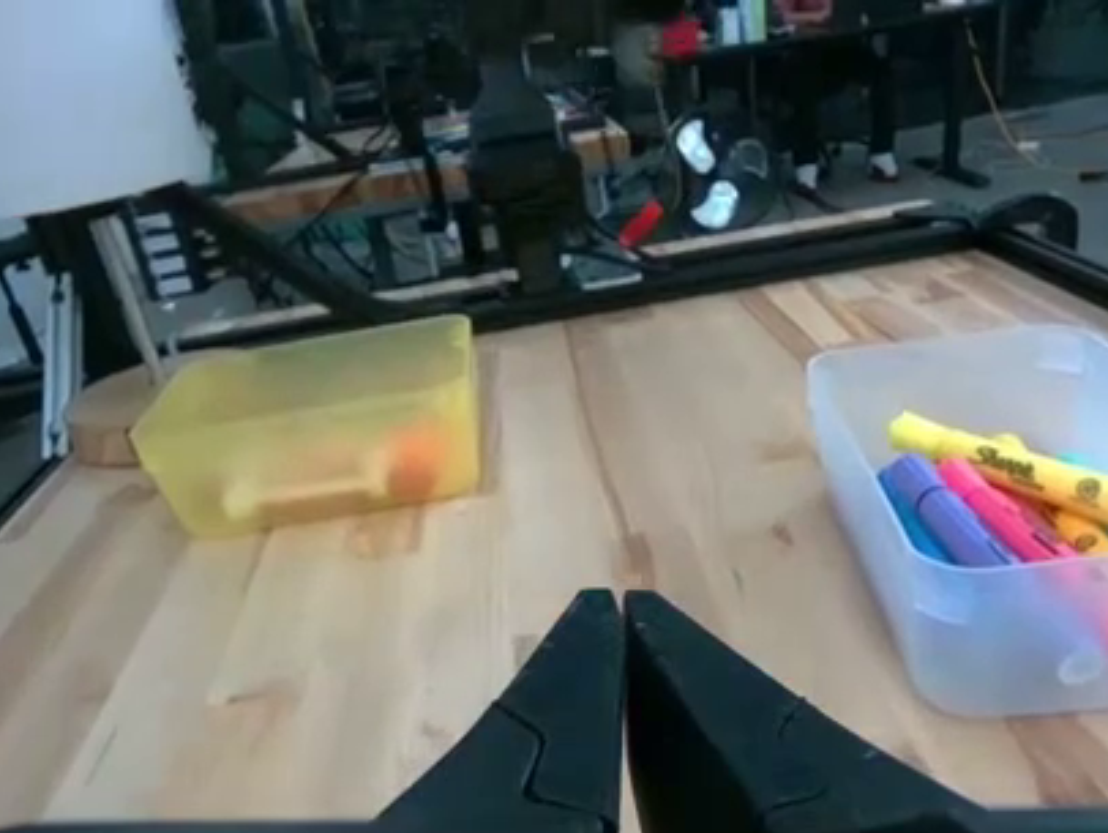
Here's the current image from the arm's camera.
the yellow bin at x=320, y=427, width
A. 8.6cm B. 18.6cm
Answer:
B
